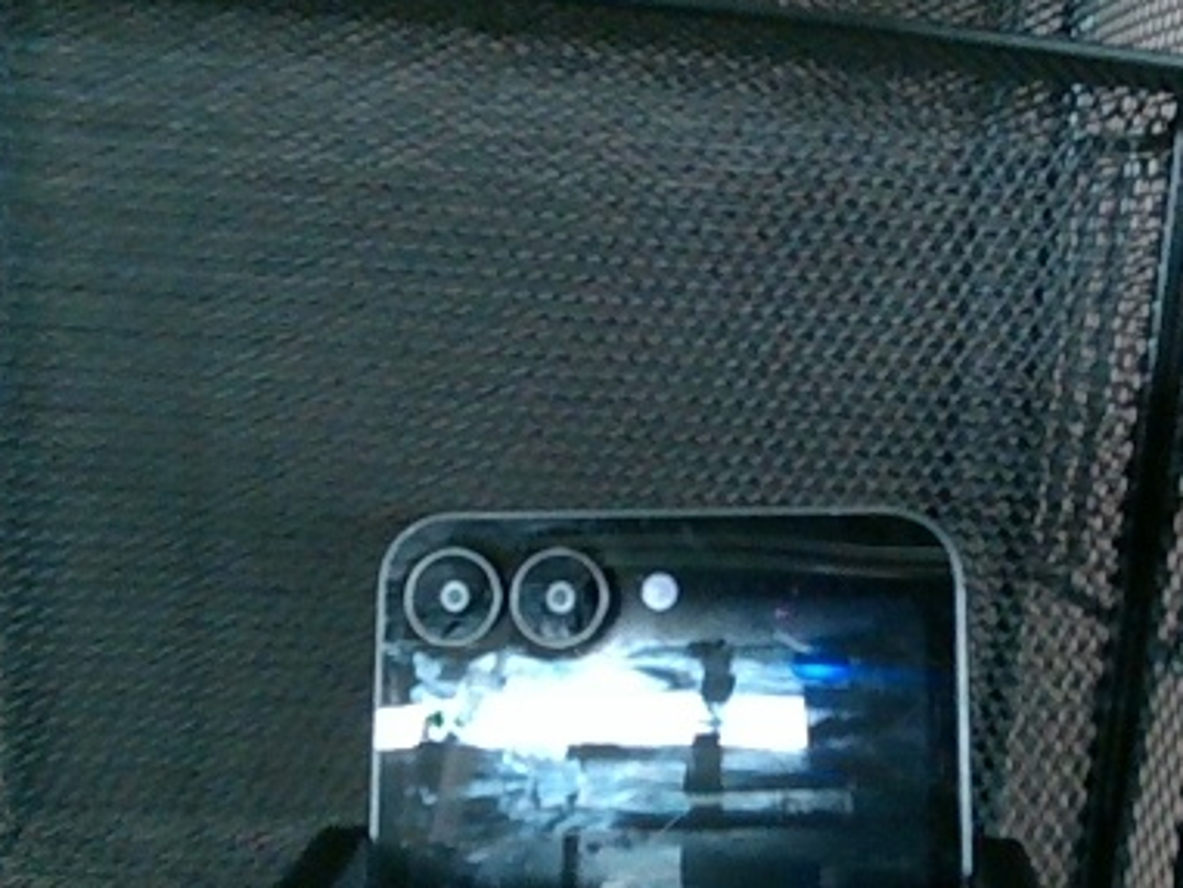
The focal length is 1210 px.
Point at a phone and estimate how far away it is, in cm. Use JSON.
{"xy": [672, 815], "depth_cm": 14.6}
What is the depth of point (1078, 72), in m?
0.16
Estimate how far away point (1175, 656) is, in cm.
18.6
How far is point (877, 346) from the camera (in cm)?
30.7
